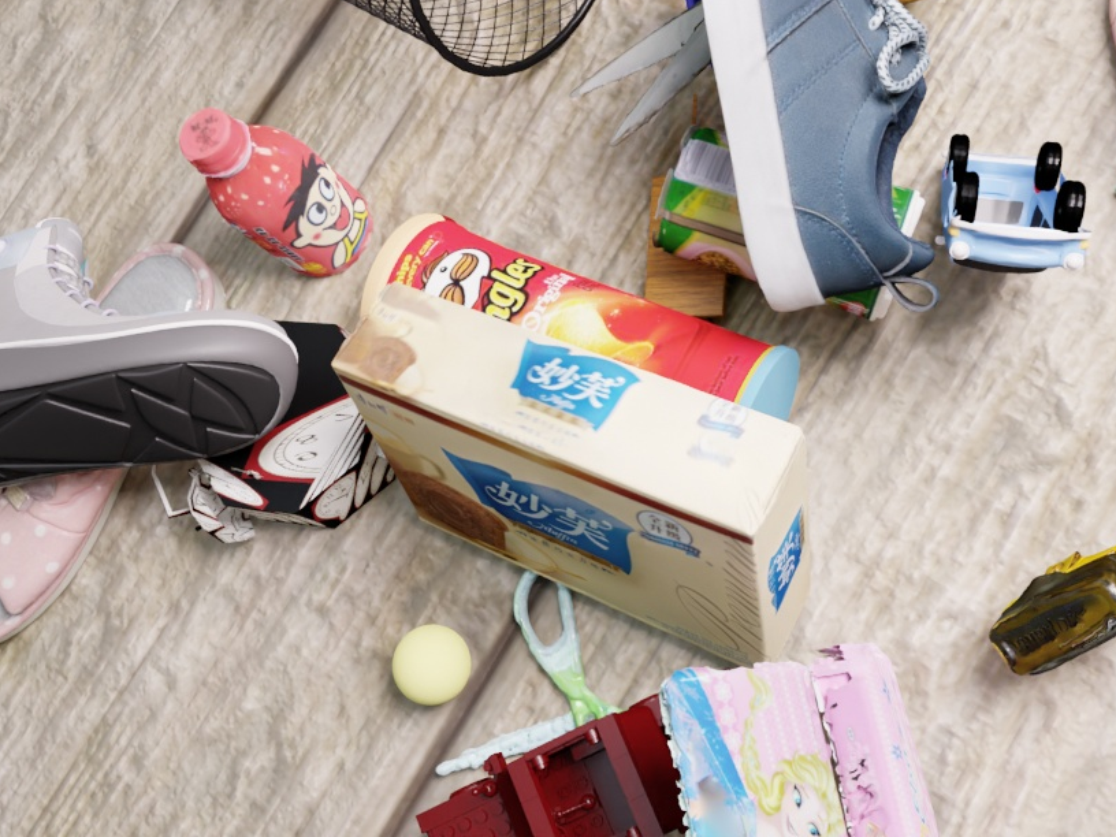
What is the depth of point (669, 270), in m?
0.676
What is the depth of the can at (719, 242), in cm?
62.7
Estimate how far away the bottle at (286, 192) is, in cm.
70.3
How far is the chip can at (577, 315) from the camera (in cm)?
64.4
